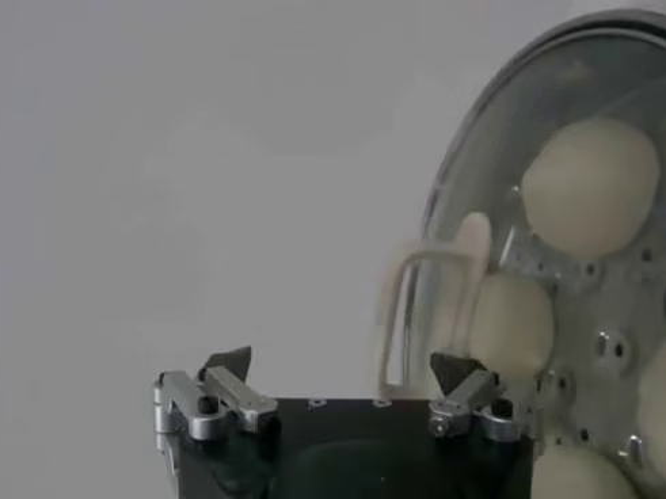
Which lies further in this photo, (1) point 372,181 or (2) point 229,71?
(1) point 372,181

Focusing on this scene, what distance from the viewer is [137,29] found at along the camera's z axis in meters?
0.505

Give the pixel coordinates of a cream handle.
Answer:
[432,316]

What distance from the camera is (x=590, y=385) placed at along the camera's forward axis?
10.54 inches

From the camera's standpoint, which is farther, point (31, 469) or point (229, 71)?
point (31, 469)

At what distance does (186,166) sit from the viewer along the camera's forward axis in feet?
1.739

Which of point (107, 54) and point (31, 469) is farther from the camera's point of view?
point (31, 469)

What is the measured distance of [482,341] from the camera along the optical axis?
317mm

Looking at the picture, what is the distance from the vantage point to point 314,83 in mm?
509

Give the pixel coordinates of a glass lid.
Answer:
[495,160]

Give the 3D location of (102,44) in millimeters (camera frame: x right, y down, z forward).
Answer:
(-268, -239, 507)

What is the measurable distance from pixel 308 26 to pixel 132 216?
0.308m

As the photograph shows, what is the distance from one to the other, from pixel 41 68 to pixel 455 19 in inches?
19.15

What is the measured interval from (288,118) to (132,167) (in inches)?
7.92

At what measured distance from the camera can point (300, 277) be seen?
574 millimetres

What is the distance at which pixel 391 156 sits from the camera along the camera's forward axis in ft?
1.801

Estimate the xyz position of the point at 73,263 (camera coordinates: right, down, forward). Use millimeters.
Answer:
(-329, 18, 554)

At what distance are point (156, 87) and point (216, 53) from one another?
82 millimetres

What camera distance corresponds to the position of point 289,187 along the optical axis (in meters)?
0.538
